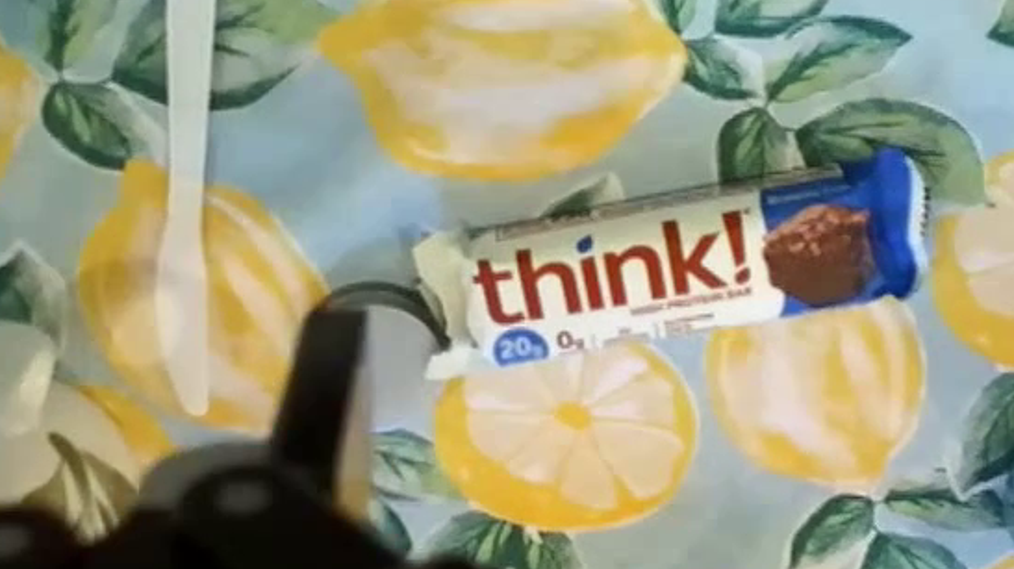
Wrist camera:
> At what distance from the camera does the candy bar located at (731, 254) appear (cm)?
35.6 cm
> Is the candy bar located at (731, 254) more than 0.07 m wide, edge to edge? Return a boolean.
false
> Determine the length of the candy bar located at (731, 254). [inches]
5.1 in
